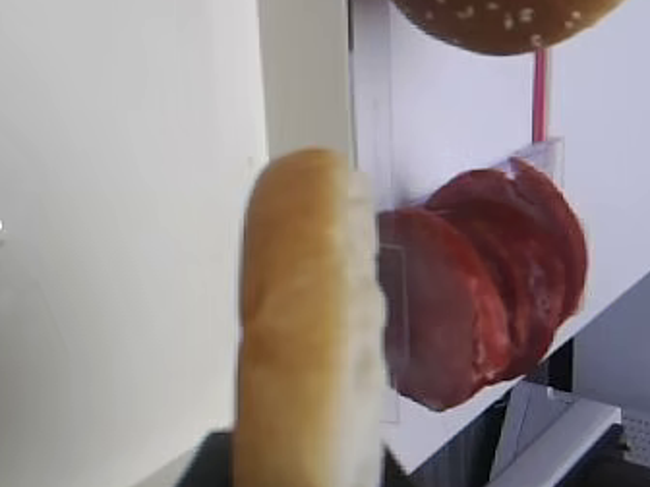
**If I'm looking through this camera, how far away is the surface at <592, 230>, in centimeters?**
49.9

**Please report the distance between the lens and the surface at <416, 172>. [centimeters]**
34.6

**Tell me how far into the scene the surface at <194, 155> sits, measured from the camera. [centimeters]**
24.9

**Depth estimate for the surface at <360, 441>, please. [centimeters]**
9.6

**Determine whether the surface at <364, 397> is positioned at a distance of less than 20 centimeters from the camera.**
Yep.

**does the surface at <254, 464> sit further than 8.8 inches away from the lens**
Nope.

